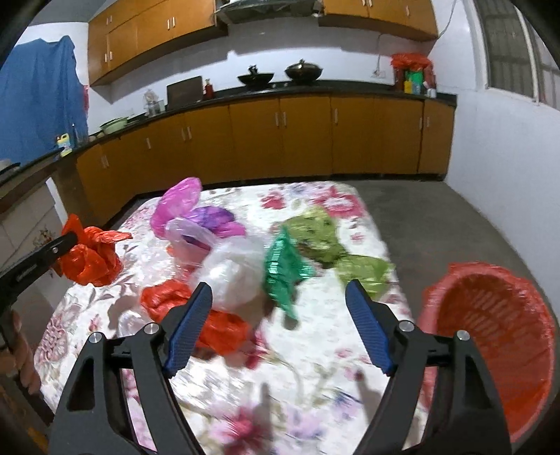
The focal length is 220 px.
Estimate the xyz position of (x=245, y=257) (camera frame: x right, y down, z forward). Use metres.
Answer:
(-0.032, 0.028, 0.198)

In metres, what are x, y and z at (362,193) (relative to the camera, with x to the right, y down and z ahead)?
(0.618, -0.251, 1.513)

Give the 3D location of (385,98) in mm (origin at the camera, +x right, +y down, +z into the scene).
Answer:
(802, -971, 1274)

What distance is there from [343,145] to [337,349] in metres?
1.596

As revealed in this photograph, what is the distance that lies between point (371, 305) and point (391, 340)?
0.023 meters

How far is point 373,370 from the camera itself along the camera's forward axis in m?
0.151

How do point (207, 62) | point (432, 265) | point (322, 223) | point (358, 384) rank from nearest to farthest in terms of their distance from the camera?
1. point (358, 384)
2. point (322, 223)
3. point (432, 265)
4. point (207, 62)

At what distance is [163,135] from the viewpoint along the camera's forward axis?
1498 millimetres

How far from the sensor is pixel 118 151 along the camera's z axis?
1.493m

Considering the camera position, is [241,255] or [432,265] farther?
[432,265]

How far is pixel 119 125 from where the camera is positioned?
1.653 m

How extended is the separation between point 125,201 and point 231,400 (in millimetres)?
2112

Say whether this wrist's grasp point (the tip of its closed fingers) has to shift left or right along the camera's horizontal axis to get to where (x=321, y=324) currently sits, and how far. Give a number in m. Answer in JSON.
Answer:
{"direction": "right", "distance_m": 0.042}

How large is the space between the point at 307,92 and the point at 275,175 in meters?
0.704

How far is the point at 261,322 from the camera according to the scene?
21.5 centimetres

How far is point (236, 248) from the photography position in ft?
0.642

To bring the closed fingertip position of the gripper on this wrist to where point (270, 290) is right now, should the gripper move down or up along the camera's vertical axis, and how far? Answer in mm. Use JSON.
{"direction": "down", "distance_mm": 28}

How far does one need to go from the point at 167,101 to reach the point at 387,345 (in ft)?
8.069

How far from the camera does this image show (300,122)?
144.6 centimetres

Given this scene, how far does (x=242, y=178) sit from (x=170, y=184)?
0.681 m

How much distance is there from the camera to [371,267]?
0.241 m

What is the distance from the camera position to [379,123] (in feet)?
4.569

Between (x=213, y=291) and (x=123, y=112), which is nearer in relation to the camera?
(x=213, y=291)

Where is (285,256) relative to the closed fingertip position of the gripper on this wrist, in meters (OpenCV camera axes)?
(0.005, -0.004, 0.113)

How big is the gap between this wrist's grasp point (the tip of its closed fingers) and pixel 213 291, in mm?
70

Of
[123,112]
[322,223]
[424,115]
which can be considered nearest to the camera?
[322,223]

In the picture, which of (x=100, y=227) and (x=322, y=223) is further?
(x=100, y=227)
